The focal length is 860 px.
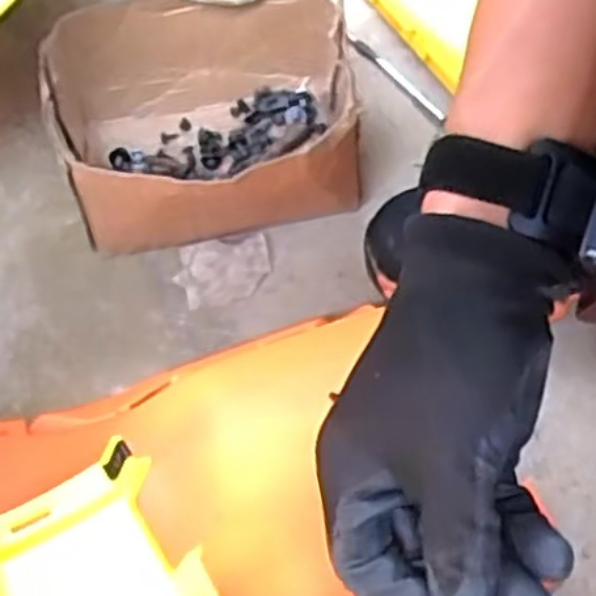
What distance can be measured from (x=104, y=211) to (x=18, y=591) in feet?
0.793

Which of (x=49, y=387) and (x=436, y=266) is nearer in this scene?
(x=436, y=266)

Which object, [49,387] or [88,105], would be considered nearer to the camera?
[49,387]

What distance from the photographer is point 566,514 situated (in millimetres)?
500

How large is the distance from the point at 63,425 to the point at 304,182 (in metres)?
0.201

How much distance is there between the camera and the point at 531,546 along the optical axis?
0.996 feet

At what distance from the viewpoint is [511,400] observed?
0.946 feet

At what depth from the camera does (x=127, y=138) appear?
64.2 centimetres

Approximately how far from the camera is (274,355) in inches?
19.93

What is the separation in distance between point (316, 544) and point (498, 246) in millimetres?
217

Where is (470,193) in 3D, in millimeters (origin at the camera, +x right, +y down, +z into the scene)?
(61, -37, 296)

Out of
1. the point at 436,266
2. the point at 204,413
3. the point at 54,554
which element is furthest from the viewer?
the point at 204,413

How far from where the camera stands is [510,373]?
289 mm

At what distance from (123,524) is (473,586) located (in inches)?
6.28

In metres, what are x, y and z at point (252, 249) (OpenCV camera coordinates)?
(-0.031, -0.034, 0.594)

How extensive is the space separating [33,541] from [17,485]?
0.073 meters

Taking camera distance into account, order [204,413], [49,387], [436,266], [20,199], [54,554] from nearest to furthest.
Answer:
[436,266], [54,554], [204,413], [49,387], [20,199]

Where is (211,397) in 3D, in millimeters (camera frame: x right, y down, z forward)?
(-47, 55, 484)

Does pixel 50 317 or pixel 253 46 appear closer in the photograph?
pixel 50 317

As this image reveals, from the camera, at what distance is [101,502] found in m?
0.386

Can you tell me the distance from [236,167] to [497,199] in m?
0.356

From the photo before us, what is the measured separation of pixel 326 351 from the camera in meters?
0.499

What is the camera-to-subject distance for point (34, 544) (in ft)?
1.243
